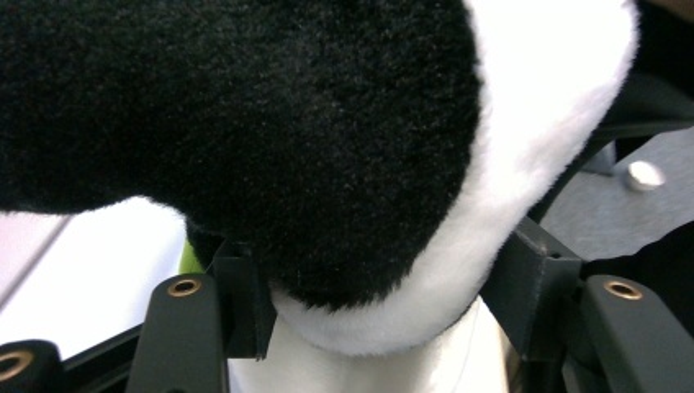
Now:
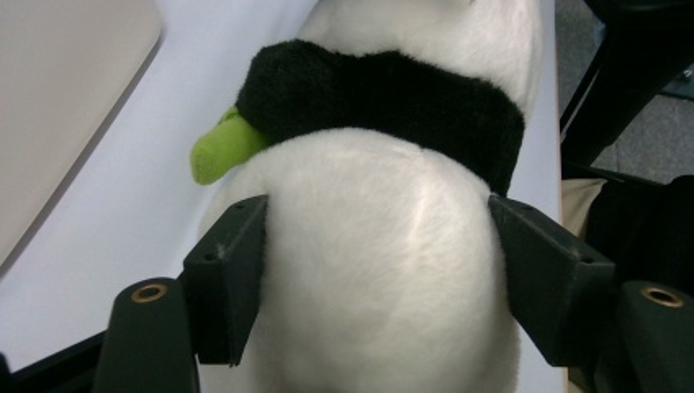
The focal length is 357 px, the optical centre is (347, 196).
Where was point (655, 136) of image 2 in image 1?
[577, 206]
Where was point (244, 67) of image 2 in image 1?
hidden
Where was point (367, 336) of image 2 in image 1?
out of view
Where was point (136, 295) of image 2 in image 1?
on the gripper
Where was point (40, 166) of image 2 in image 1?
out of view
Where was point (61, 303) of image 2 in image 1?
out of view
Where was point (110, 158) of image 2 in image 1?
[47, 281]
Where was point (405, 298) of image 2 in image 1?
out of view
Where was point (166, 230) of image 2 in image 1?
hidden
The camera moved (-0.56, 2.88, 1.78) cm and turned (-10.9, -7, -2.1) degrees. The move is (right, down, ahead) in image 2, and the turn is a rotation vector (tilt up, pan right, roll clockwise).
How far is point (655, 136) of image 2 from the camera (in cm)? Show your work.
Same point in image 1: (577, 206)
Lens distortion: small
With the camera's turn undone = (577, 206) rotated by (10.9, 7, 2.1) degrees = (648, 145)
Parallax in y = 145 - 136 = 9 px, too small to triangulate
Depth by eye ~ 105.9 cm
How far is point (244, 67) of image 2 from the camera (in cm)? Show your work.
Same point in image 1: hidden, so can't triangulate
Depth by eye ~ 27.2 cm
